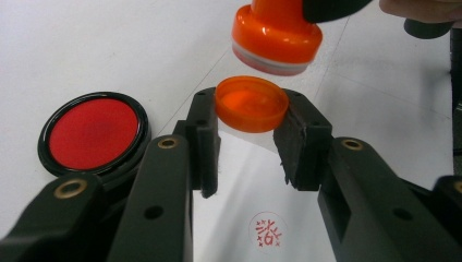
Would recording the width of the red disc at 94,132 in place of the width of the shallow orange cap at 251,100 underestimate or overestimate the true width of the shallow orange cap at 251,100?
overestimate

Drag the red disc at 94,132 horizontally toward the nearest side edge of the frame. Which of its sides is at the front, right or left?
left

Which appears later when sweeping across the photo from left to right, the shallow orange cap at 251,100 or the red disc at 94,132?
the shallow orange cap

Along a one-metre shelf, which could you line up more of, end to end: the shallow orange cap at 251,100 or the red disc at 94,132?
the shallow orange cap

